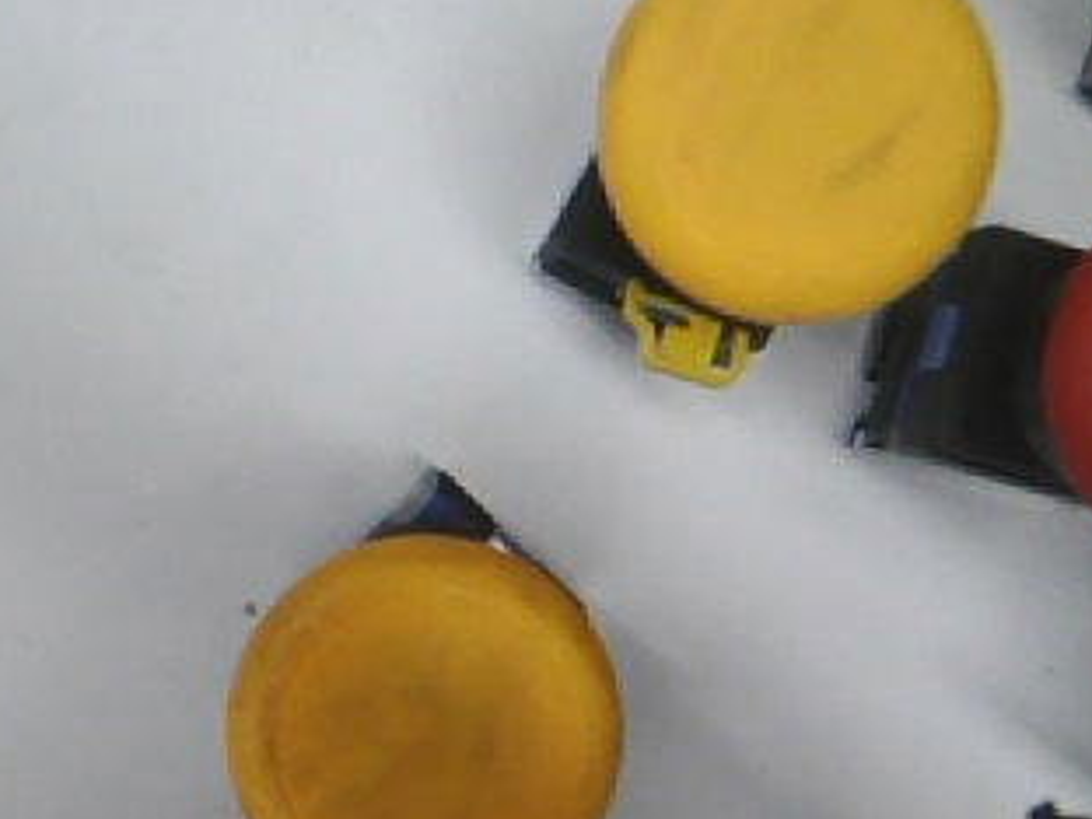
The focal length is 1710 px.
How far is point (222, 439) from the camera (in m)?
0.236
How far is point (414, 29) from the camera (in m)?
0.232
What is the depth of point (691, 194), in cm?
16.2
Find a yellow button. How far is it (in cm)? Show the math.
Pixel: (803, 99)
Edge pixels: (603, 119), (999, 119)
Span in the image = 999 - 603 = 396 px
True span ≈ 3.7 cm
Distance from the camera = focal length · true span / span in the image = 1710 · 3.7 / 396 = 16.0 cm
